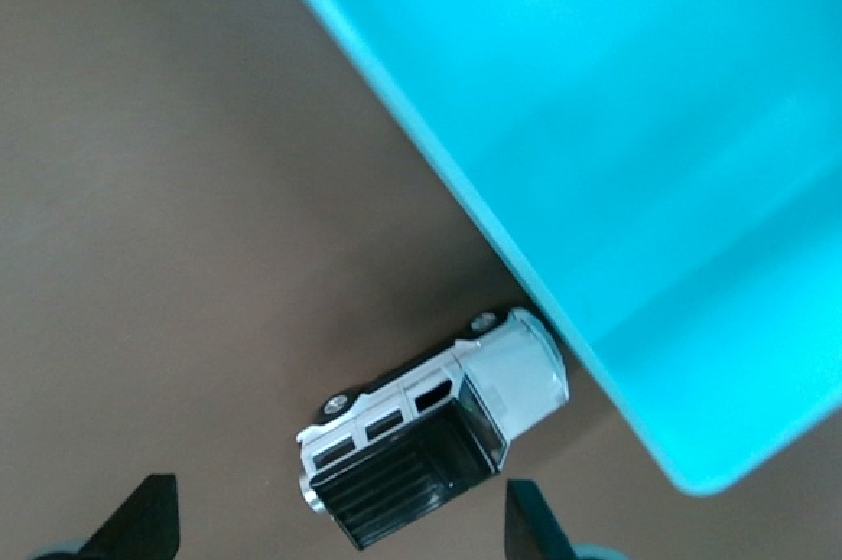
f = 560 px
Q1. Before approaching the turquoise bin seen at <626, 103>, how far must I move horizontally and vertically to be lined up?
a) 121 millimeters to the left, 132 millimeters up b) 121 millimeters to the right, 132 millimeters up c) 121 millimeters to the right, 132 millimeters down d) 121 millimeters to the left, 132 millimeters down
A1. b

Q2. Question for the scene: gripper goes 180 millimeters ahead in its facing direction — is the turquoise bin seen at <626, 103> still beyond it?
a) Yes b) No
A2. b

